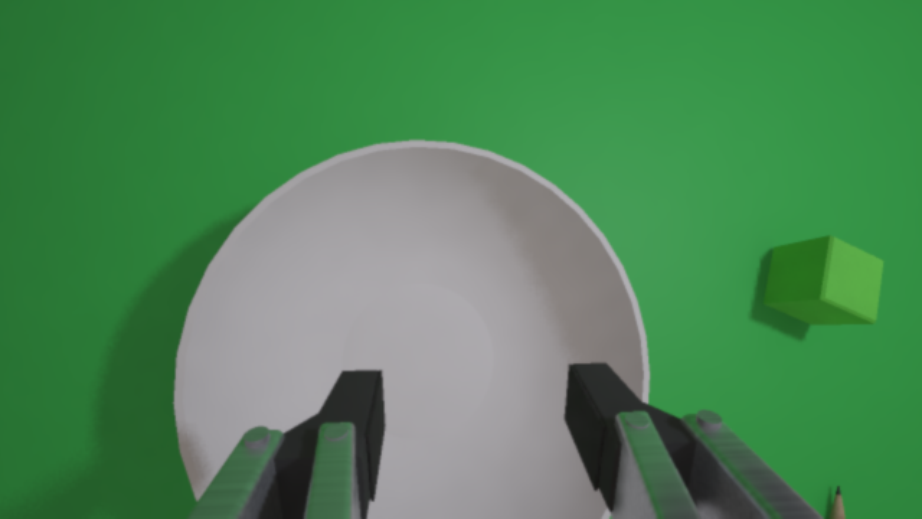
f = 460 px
Question: In the wrist image, what vertical offset does point 803,159 have from the end effector's pointing axis (cm)? Tell me briefly.
Answer: Around 3.6 centimetres up, I think.

Question: How do I get my jaws over to point 97,208? Need all three directions. In cm, please. Use a full sentence.
Answer: Travel 17.4 centimetres to the left, 2.5 centimetres up and 12.7 centimetres forward.

Question: How far in front of the tool tip does the bowl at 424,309 sit along the gripper's pointing direction, ignoring sideways offset (cm)? Tell me briefly.
Answer: I'd say 12.6 centimetres.

Question: With respect to the gripper, is the cube located on the left or on the right? Tell me briefly.
Answer: Right.

Question: What up/down adjustment of the end effector, in its own frame, centers it on point 111,505 (cm)? Tell me briefly.
Answer: You need 9.8 centimetres down.

Question: 20 centimetres forward along the gripper axis — would that still leave it short of the cube?
Answer: no

Question: Is the bowl left or right of the gripper, and by how much (cm)? Tell me briefly.
Answer: My estimate is 1.6 centimetres to the left.

Question: Left/right offset of point 111,505 with respect to the end effector (cm)? Tell me briefly.
Answer: Roughly 15.7 centimetres to the left for point 111,505.

